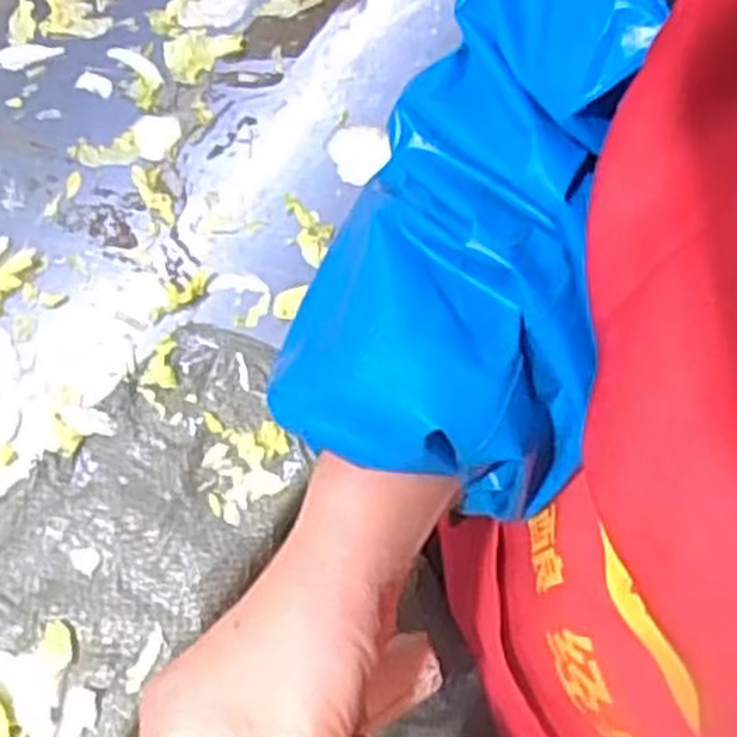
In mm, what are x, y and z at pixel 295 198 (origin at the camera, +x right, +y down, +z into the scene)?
(-43, -99, 564)

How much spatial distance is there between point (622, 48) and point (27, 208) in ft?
1.255

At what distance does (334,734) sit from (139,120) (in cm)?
39.2

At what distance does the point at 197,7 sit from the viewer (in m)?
0.605

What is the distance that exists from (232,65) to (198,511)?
0.915 ft

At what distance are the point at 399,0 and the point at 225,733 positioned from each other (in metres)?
0.467

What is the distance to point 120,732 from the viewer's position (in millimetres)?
455

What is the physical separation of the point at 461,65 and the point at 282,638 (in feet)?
0.666

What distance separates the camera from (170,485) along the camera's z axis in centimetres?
49.4

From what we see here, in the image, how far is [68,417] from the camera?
504 millimetres

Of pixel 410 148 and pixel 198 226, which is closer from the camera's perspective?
pixel 410 148

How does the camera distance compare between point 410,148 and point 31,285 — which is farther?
point 31,285

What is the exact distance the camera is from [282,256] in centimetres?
55.0

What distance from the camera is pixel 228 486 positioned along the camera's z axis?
0.500 meters

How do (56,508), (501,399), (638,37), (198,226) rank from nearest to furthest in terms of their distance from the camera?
(638,37), (501,399), (56,508), (198,226)

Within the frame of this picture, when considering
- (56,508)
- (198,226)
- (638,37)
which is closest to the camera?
(638,37)

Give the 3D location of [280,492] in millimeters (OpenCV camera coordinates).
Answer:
(-45, 61, 496)

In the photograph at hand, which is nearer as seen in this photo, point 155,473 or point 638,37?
point 638,37

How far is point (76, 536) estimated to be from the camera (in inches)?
19.07

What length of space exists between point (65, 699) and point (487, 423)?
0.249 metres

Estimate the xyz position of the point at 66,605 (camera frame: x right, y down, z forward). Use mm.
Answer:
(-145, 112, 472)

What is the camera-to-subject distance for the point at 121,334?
526mm

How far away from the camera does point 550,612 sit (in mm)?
372
